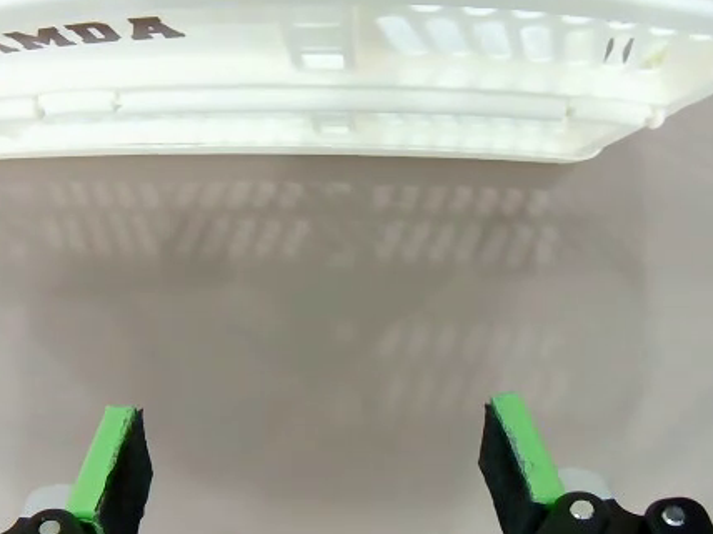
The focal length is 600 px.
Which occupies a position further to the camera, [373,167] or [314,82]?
[373,167]

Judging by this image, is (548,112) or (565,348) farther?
(565,348)

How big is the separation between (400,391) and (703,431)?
152mm

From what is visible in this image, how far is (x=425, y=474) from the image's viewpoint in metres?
0.253

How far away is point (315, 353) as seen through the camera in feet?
0.829

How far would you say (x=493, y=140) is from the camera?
22.2 centimetres

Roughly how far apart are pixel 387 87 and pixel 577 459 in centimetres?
19.1

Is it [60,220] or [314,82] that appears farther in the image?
[60,220]

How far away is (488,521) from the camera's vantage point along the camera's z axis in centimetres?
25.3

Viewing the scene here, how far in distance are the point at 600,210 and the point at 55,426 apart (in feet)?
0.878

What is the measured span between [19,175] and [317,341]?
0.162m

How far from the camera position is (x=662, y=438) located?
253 mm

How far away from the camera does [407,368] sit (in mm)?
253

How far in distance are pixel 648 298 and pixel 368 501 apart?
154 mm

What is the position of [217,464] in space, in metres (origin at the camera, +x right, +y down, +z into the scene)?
(-0.060, 0.088, 0.252)

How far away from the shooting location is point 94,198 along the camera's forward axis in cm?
25.4

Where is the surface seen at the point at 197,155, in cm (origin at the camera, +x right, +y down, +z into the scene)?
(-6.9, -4.8, 25.4)

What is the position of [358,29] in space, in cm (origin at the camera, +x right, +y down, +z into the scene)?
(0.1, -5.3, 12.8)

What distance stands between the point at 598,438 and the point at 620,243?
8.8cm

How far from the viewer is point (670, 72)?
0.135 metres

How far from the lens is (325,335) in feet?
0.829
